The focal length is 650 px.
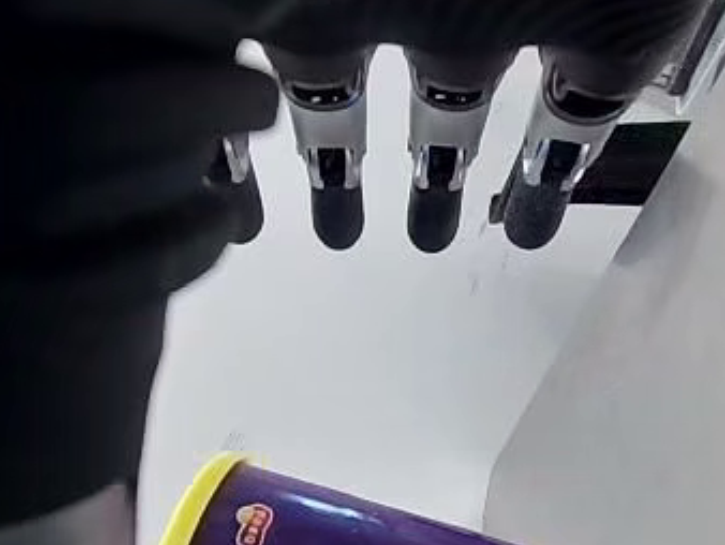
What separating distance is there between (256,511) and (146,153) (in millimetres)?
105

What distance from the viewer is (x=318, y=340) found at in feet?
2.43

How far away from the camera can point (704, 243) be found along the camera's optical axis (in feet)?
1.41

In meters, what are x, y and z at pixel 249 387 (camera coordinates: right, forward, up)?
(-0.130, 0.733, -0.132)

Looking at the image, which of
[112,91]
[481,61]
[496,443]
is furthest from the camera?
[496,443]

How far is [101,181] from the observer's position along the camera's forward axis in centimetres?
5.1

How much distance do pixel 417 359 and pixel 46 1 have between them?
71.0 centimetres

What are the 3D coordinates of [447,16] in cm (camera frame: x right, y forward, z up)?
(0.9, 7.8, 2.8)

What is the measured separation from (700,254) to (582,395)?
0.586ft

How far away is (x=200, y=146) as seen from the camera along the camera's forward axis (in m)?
0.06

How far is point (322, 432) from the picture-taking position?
729 mm

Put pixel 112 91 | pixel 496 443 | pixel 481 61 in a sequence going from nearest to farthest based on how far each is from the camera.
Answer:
pixel 112 91
pixel 481 61
pixel 496 443

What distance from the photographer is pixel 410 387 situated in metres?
0.74

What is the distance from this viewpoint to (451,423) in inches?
28.87

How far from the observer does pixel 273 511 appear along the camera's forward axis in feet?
0.45

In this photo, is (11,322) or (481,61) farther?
(481,61)

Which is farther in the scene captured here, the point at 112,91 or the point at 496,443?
the point at 496,443

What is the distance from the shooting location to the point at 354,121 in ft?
0.50

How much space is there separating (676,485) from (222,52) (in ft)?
1.22

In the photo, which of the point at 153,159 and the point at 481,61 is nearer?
the point at 153,159

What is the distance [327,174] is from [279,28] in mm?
85

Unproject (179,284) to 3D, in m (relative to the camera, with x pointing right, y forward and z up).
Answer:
(-0.017, 0.061, -0.001)
